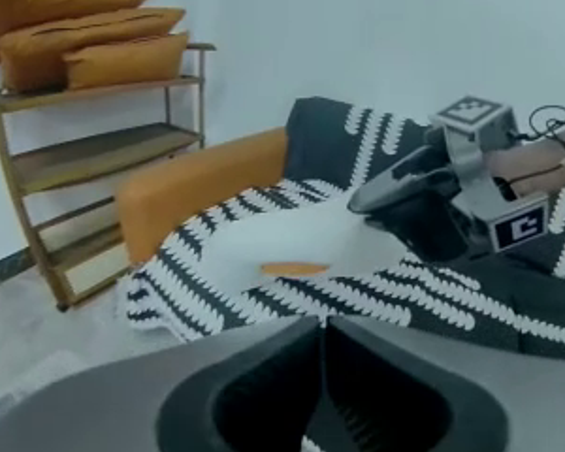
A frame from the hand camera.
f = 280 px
Of the spot at x=209, y=112 and the spot at x=498, y=83, the camera is farther from the spot at x=209, y=112.
In the real scene, the spot at x=230, y=51 and the spot at x=209, y=112 are separated by 297 millimetres, point to point.
Of the pair the spot at x=209, y=98 and the spot at x=230, y=51, the one farther out is the spot at x=209, y=98.
The estimated depth of the spot at x=66, y=219 from the camera is 987 millimetres.
Measured from the camera, the farther of the spot at x=353, y=302 and the spot at x=145, y=27 is the spot at x=145, y=27.
